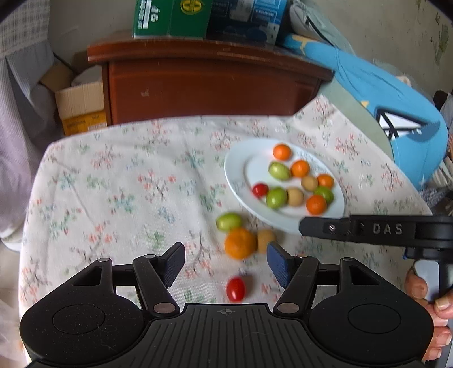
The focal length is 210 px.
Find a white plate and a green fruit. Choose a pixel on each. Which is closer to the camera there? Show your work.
White plate: pixel (241, 169), depth ~ 31.8 cm
Green fruit: pixel (228, 222), depth ~ 24.1 cm
Compare the depths: 24.1 < 31.8
Closer: green fruit
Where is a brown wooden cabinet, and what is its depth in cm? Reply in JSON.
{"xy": [209, 82], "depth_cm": 34.2}
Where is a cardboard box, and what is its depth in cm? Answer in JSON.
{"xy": [80, 107], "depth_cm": 37.3}
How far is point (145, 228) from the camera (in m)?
0.233
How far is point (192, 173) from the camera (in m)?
0.304
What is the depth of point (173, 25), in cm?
23.2
